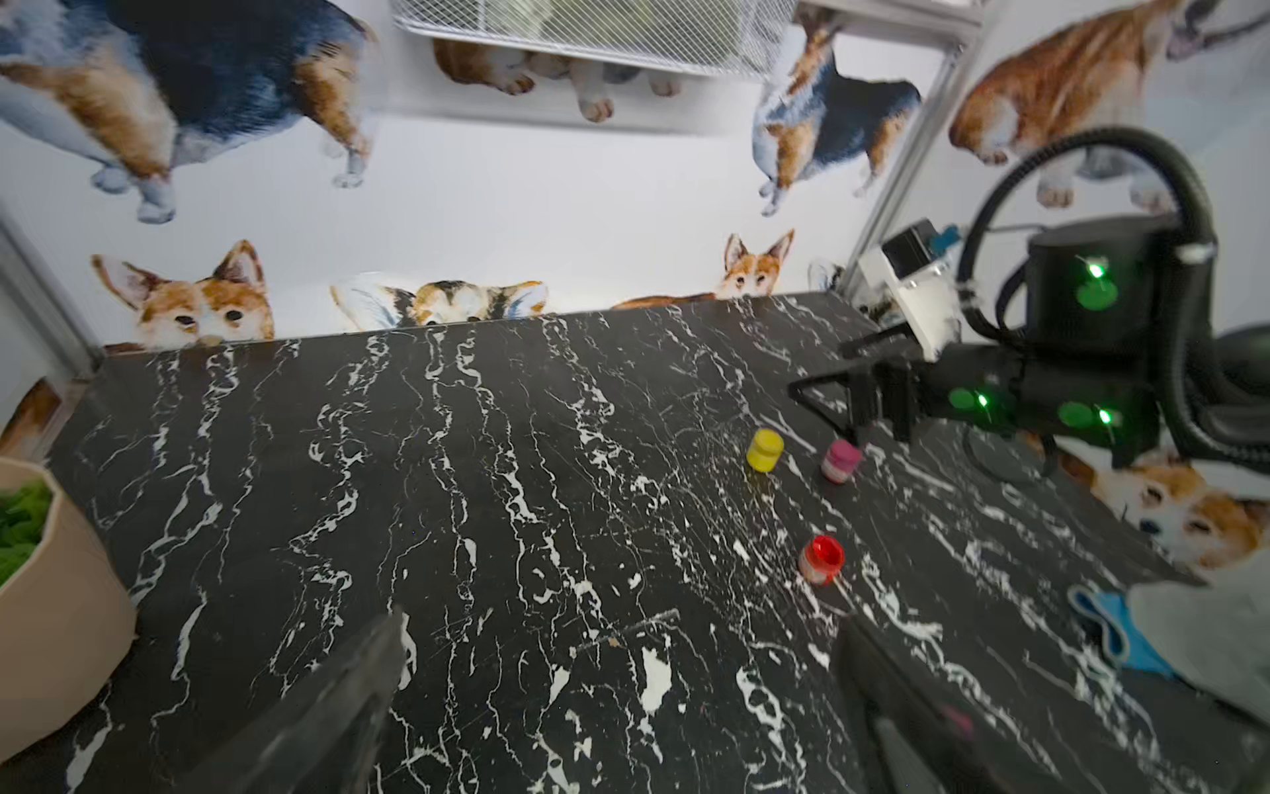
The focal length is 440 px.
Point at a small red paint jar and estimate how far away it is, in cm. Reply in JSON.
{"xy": [822, 558], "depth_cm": 41.6}
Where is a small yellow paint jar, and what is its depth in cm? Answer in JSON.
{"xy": [769, 444], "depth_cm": 49.7}
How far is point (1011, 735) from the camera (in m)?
0.351
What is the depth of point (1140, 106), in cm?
54.4
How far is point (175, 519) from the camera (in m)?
0.371
